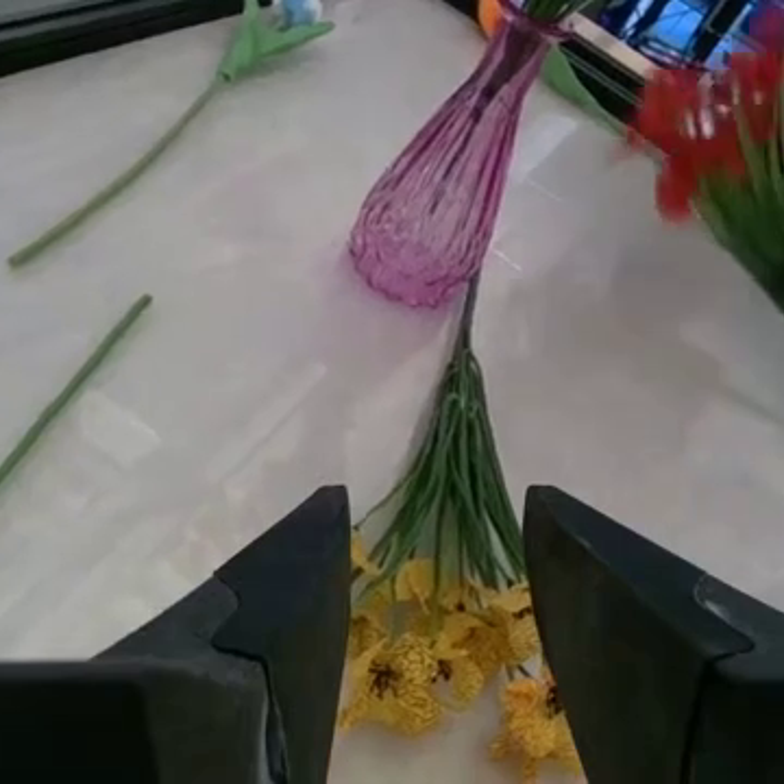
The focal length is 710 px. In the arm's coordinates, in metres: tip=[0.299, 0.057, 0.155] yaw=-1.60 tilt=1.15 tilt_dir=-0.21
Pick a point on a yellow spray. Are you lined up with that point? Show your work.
Yellow spray: at (432, 656)
Where the gripper would land if lowered straight down: (220, 783)
Gap right in the picture ~ 0.046 m
Gap up in the picture ~ 0.025 m
Picture right, in the arm's axes = (cos(yaw), sin(yaw)) = (cos(-1.60), sin(-1.60)) = (-0.029, -1.000)
Picture up, in the arm's axes = (-sin(yaw), cos(yaw)) = (1.000, -0.029)
Move = gap right * picture right + gap up * picture up = 0.046 * (-0.029, -1.000) + 0.025 * (1.000, -0.029) = (0.024, -0.047) m
Target = tip + move = (0.299, 0.057) + (0.024, -0.047) = (0.323, 0.010) m
Length of the move = sqrt(0.024**2 + (-0.047)**2) = 0.053 m
Lined up (within 0.02 m)? 0.053 >= 0.02, so no
